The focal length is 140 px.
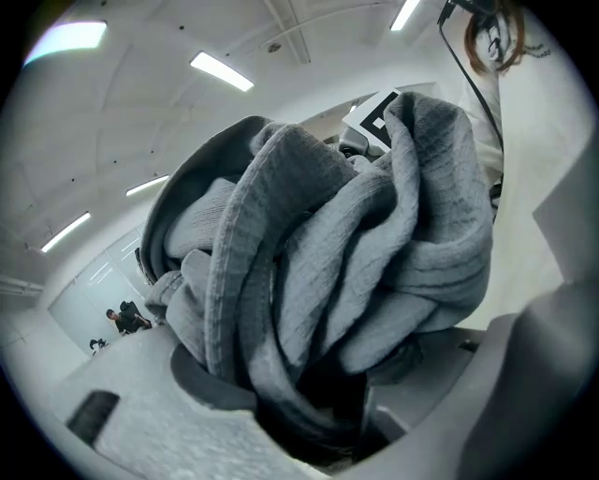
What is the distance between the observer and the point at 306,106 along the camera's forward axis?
2675 millimetres

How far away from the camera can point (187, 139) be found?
306.3 centimetres

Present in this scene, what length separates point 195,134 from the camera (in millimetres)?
3057

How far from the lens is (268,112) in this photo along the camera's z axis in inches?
111.51

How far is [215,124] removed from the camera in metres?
2.969

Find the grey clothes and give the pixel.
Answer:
[328, 280]

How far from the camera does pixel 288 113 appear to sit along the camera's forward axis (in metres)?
2.828
